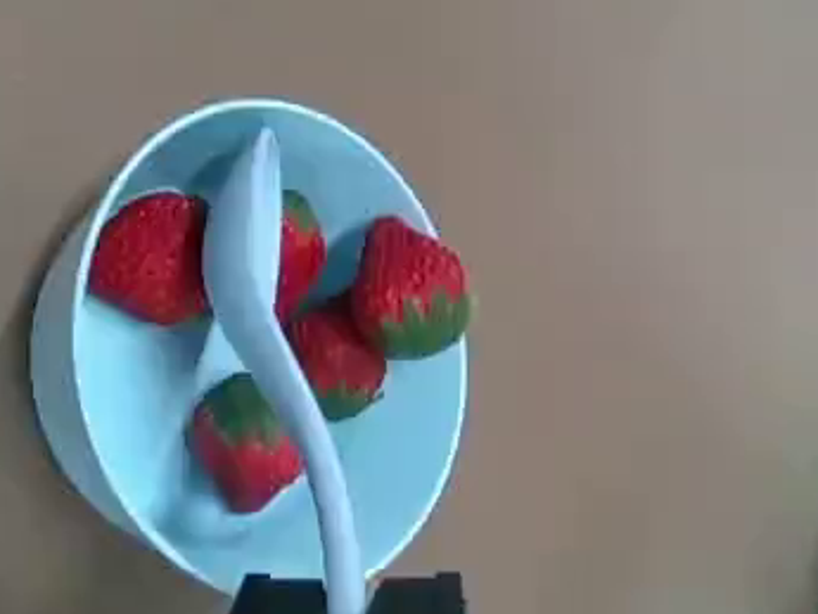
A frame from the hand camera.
Width of the strawberry located at column 411, row 304 greater than 20 mm? Yes or no? yes
Guess how far the blue bowl is from the lens. Use a full sentence. The blue bowl lies at roughly 228 mm from the camera.
please estimate depth for the spoon
Use a full sentence. The estimated depth of the spoon from the camera is 208 mm.
What's the distance from my viewpoint to the strawberry located at column 411, row 304? Use a full sentence. In this image, the depth of the strawberry located at column 411, row 304 is roughly 234 mm.
